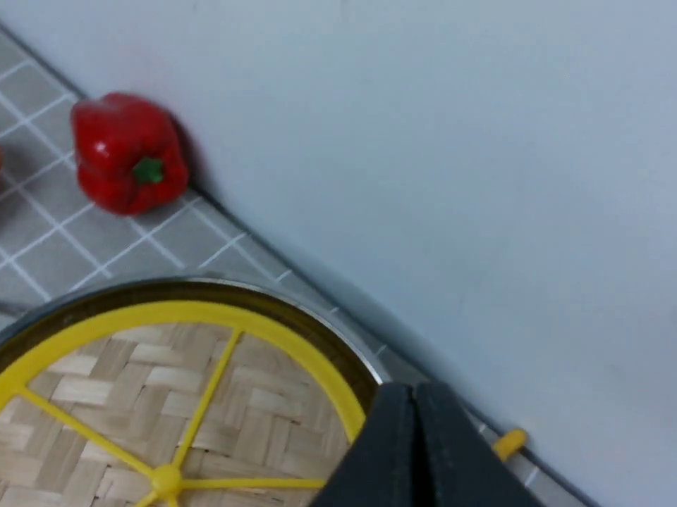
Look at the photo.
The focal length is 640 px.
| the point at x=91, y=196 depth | 52.2 cm |
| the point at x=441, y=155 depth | 33.2 cm |
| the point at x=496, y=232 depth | 33.9 cm |
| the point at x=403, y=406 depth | 10.3 cm |
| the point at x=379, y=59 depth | 31.8 cm |
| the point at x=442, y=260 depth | 39.5 cm |
